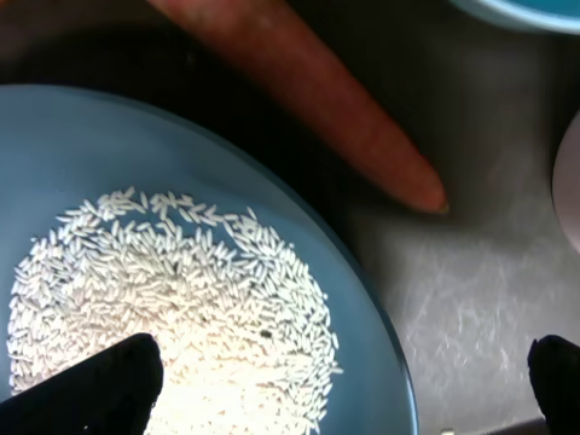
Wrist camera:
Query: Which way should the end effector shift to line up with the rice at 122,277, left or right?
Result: left
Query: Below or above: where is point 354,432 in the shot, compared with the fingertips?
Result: below
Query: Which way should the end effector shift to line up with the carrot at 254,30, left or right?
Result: left
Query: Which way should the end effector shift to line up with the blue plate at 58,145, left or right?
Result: left
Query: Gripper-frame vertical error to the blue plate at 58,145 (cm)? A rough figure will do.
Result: 4 centimeters up
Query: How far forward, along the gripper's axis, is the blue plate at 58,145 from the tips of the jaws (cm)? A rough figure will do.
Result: 6 centimeters
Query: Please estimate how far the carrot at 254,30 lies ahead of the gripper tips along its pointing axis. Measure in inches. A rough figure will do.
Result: 2 inches
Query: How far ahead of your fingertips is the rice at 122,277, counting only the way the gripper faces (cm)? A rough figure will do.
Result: 6 centimeters
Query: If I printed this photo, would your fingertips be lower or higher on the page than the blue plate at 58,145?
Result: lower
